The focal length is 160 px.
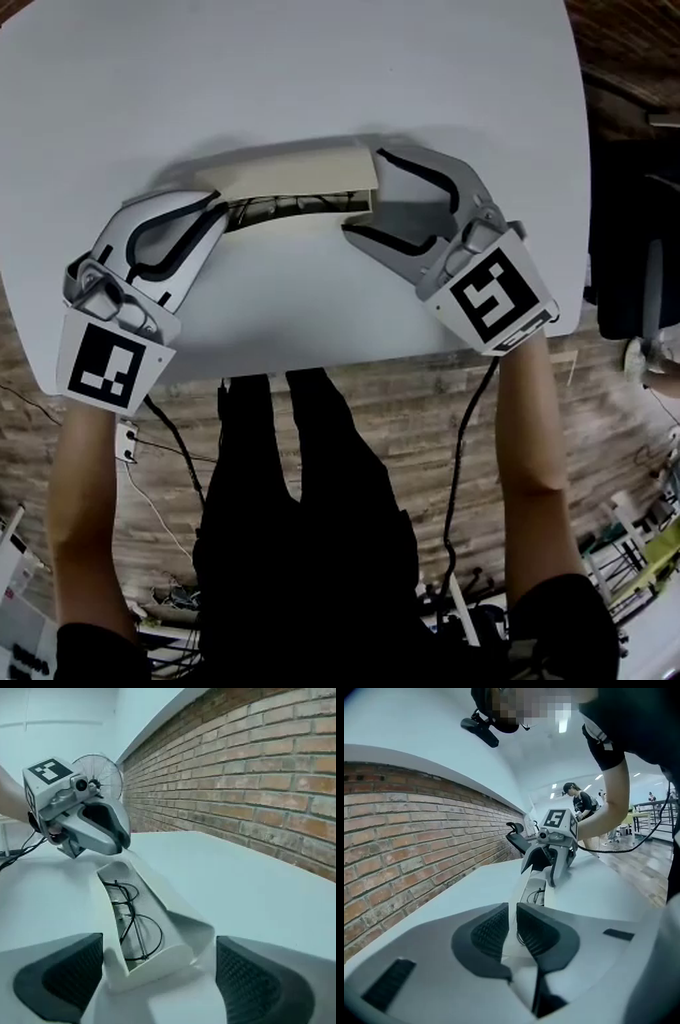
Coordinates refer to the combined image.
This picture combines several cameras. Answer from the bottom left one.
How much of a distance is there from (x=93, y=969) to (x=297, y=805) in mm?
578

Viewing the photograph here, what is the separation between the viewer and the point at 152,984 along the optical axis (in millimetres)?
106

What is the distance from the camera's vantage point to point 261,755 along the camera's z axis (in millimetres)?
479

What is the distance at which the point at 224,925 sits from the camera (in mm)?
172

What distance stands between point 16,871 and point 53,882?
0.12m

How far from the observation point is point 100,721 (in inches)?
81.73

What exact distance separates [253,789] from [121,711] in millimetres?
2226

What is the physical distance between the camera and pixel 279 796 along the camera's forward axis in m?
0.45

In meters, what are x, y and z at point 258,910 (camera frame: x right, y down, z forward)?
(0.121, 0.073, 0.197)

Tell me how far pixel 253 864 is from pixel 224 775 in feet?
1.56

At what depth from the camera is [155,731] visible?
3.858 feet

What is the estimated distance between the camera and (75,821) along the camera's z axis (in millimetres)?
197

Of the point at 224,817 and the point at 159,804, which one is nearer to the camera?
the point at 224,817

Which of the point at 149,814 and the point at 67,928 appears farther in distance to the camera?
the point at 149,814

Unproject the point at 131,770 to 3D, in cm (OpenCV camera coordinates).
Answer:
(-48.3, -116.0, 201.1)

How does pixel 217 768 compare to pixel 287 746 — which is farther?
pixel 217 768

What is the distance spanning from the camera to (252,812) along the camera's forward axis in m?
0.56

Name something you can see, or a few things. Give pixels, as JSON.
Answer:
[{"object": "brick wall", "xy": [334, 790]}, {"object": "glasses", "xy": [131, 919]}]
